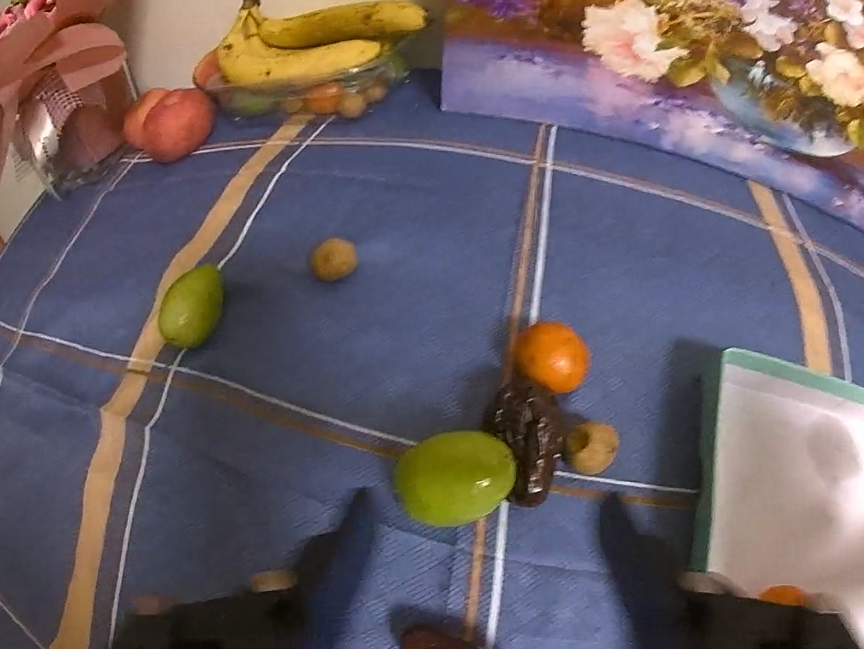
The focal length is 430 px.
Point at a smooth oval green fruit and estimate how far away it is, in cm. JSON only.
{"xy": [455, 477], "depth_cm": 16.3}
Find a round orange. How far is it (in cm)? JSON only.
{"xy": [553, 355], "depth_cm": 19.9}
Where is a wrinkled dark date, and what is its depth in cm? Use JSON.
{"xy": [525, 442], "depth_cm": 17.9}
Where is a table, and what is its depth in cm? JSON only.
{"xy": [333, 419], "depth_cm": 20.6}
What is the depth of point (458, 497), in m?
0.16
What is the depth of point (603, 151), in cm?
31.5
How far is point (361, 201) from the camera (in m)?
0.27
